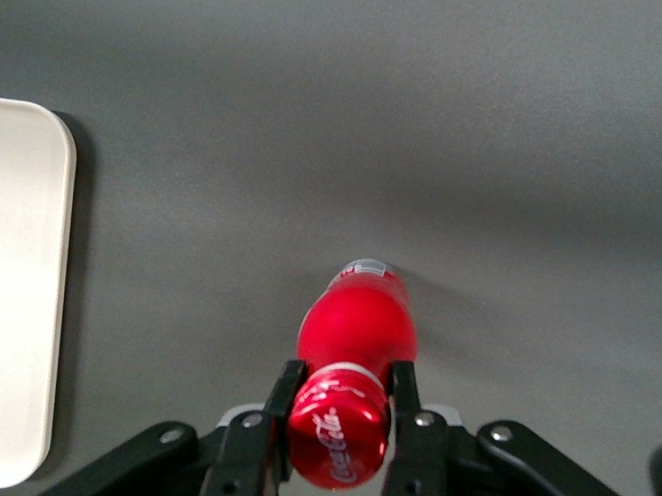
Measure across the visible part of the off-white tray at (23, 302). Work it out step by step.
True span ≈ 24.6 cm
Edge pixels: (38, 105), (38, 466)
Apparent span = 466 - 105 = 361 px
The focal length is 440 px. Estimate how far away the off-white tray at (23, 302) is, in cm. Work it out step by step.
Distance = focal length · true span / apparent span = 440 · 24.6 / 361 = 30.0 cm
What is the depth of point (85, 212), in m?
0.294
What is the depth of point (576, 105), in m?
0.281
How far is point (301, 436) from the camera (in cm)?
11.4
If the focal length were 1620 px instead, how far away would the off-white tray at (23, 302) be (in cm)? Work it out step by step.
Distance = focal length · true span / apparent span = 1620 · 24.6 / 361 = 110.4 cm
